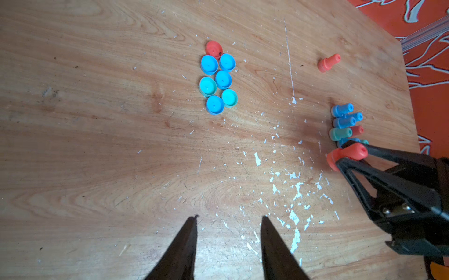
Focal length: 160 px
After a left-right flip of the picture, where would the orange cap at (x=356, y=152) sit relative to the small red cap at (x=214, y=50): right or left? left
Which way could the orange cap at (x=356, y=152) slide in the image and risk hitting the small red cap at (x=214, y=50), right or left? left
